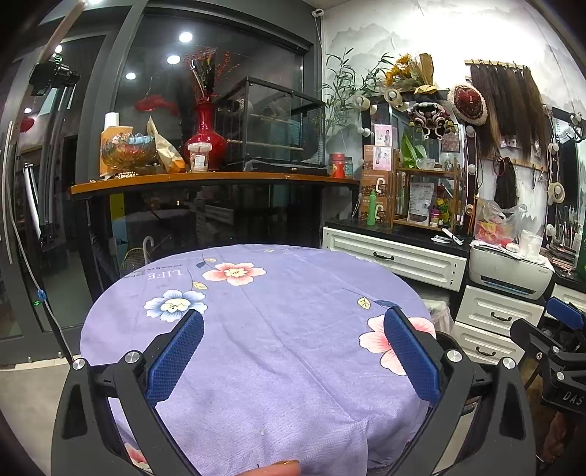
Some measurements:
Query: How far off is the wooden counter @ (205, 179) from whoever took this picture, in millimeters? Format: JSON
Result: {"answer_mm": 761}
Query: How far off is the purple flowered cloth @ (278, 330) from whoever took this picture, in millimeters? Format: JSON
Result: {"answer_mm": 351}
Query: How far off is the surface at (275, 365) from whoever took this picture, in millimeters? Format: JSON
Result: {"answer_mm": 270}
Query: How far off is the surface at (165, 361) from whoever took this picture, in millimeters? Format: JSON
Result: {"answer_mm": 69}
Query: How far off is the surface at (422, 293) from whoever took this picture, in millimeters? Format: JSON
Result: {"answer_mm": 933}
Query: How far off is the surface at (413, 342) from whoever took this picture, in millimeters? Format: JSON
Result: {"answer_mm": 79}
